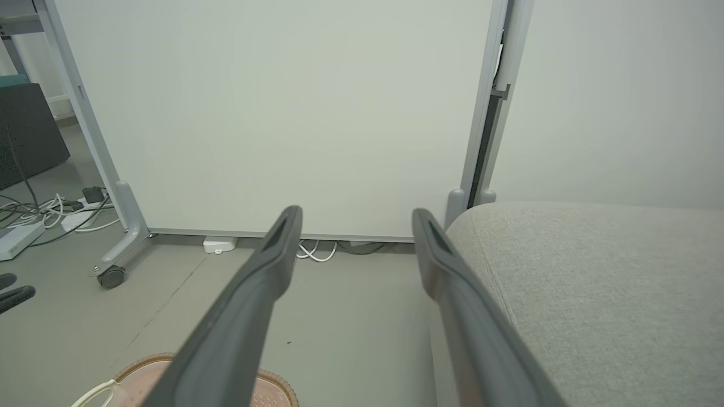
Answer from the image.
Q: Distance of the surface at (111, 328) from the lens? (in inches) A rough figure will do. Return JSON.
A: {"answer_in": 24}
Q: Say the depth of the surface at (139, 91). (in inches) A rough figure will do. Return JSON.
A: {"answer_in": 25}
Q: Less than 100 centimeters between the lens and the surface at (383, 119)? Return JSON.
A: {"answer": true}
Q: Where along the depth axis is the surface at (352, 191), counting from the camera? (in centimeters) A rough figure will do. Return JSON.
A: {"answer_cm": 74}
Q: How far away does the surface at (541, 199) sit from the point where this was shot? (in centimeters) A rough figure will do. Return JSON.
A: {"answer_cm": 71}
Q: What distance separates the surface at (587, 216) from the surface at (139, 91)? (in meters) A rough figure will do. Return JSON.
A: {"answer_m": 0.94}
